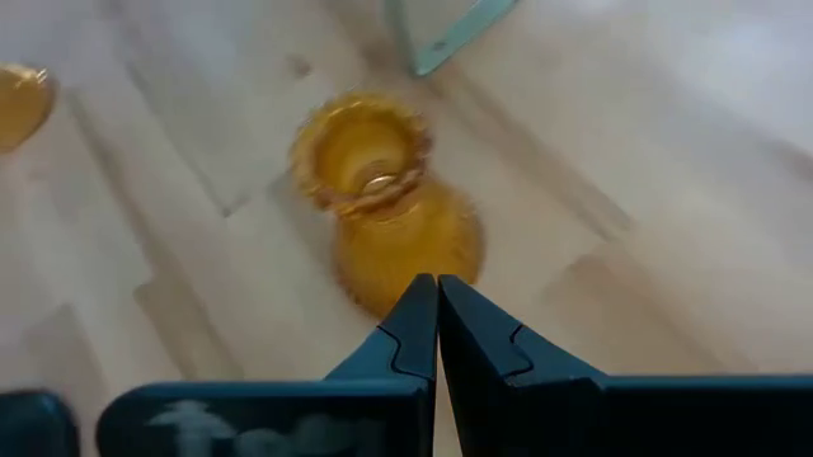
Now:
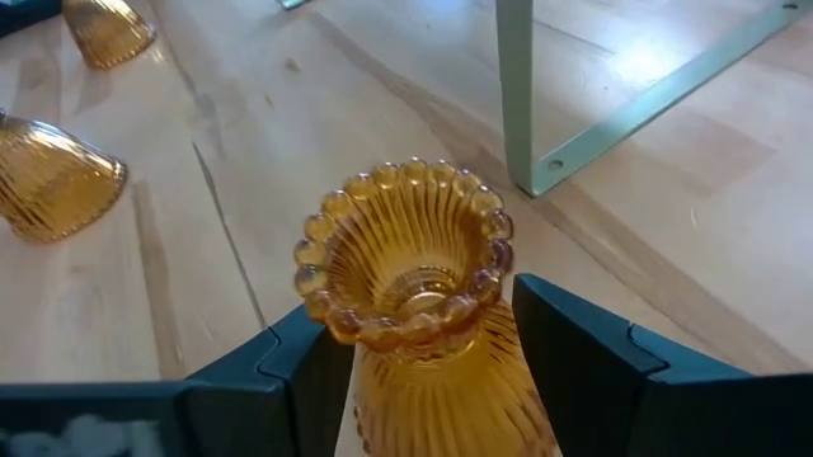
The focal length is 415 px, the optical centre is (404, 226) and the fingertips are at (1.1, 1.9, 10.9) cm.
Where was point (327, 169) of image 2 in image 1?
[247, 67]
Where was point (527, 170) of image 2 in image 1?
[412, 55]
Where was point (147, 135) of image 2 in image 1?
[61, 39]
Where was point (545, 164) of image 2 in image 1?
[430, 46]
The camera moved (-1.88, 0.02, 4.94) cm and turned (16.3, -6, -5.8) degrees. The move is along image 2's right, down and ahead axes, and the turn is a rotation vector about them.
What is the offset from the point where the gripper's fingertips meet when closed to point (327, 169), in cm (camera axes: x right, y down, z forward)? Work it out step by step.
In image 1: (247, 67)
Lens distortion: small, but the shift is too small to rely on once the turn is undone
Estimated depth ≈ 22.3 cm
Right of the camera = (x − centre x) × depth ÷ focal length = (327 − 404) × 22.3 ÷ 415 = -4.1 cm
Down from the camera = (y − centre y) × depth ÷ focal length = (169 − 226) × 22.3 ÷ 415 = -3.1 cm
Offset = (right, down, depth) − fingertips = (-4.1, -3.1, 22.3) − (1.1, 1.9, 10.9) = (-5.2, -5.0, 11.4) cm
Would the fingertips close on that exact spot? no
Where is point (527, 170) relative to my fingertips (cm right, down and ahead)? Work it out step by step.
In image 1: (412, 55)
Lens distortion: small
Without the rotation = (412, 55) rotated by (-16.3, 6, 5.8) degrees = (464, 184)
Disparity in x = 464 − 527 = -63 px
Pixels from centre = 464 − 404 = 60 px
Depth = (focal length × move right − pixels from centre × move ahead) ÷ disparity = (415 × (-1.88) − 60 × 4.94) ÷ (-63) = (-780.2 − 296.4) ÷ (-63) = -1076.6 ÷ (-63) = 17.1 cm
Right of the camera = (x − centre x) × depth ÷ focal length = (527 − 404) × 17.1 ÷ 415 = 5.1 cm
Down from the camera = (y − centre y) × depth ÷ focal length = (170 − 226) × 17.1 ÷ 415 = -2.3 cm
Offset = (right, down, depth) − fingertips = (5.1, -2.3, 17.1) − (1.1, 1.9, 10.9) = (4.0, -4.2, 6.2) cm
Would the fingertips close on that exact spot? no
